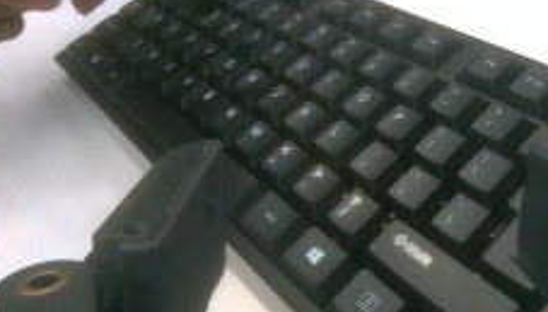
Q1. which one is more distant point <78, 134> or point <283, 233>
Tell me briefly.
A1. Point <78, 134> is more distant.

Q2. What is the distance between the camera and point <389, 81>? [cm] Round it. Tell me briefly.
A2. That's 21 centimeters.

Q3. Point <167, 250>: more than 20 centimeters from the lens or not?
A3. no

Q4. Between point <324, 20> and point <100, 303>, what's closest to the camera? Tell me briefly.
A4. Point <100, 303> is closest.

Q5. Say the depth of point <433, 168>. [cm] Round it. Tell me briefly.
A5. It's roughly 17 centimeters from the lens.

